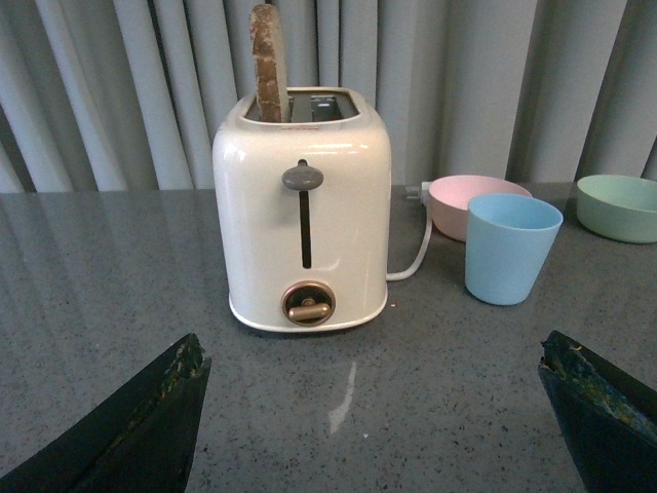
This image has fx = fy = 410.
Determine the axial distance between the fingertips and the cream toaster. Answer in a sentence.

The cream toaster is 14.0 cm ahead.

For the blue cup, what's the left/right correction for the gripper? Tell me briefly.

13.2 cm right.

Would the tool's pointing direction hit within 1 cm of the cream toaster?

No.

